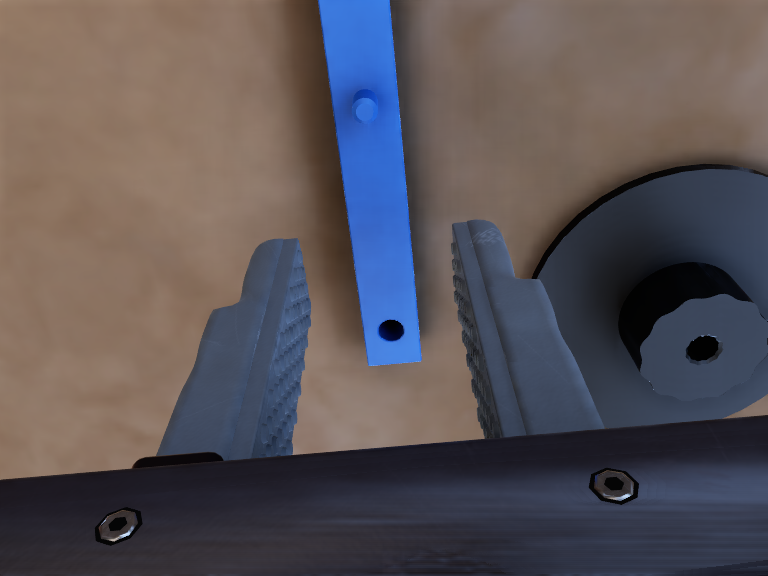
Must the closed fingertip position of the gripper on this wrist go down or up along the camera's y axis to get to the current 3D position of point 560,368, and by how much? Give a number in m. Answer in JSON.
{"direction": "down", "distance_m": 0.017}

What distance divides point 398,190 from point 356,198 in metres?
0.011

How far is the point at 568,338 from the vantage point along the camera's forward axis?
0.211m

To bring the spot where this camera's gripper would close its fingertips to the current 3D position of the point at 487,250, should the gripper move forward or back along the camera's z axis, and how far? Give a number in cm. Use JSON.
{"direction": "back", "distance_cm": 2.1}

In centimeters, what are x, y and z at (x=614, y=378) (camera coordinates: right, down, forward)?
(7.3, 2.9, 21.9)

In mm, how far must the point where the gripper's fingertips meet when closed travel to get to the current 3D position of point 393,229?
23

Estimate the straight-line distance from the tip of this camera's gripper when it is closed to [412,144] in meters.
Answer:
0.040

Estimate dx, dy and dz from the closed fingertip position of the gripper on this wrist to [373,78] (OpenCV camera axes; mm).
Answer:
(-1, -45, 0)

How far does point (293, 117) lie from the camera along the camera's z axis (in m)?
0.181

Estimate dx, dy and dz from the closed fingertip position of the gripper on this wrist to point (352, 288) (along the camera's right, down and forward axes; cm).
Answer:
(-0.8, 0.5, 4.2)

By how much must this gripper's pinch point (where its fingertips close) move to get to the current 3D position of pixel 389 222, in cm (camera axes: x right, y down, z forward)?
(0.3, -1.2, 1.9)

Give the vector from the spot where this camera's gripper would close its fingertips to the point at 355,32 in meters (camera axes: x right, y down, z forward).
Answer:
(-0.005, -0.054, -0.005)

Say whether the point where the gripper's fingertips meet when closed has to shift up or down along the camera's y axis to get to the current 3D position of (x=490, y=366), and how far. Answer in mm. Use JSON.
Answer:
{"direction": "down", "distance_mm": 17}

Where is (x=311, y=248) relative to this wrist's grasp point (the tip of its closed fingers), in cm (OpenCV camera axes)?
(-2.0, -0.6, 3.6)

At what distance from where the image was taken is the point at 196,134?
0.183 m

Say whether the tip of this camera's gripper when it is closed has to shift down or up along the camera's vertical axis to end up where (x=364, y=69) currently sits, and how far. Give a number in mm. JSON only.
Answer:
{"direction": "up", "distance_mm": 46}

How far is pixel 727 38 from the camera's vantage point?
172 millimetres

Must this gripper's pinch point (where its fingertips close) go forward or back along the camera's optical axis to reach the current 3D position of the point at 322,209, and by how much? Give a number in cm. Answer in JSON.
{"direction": "forward", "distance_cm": 3.0}

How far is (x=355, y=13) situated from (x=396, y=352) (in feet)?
0.308
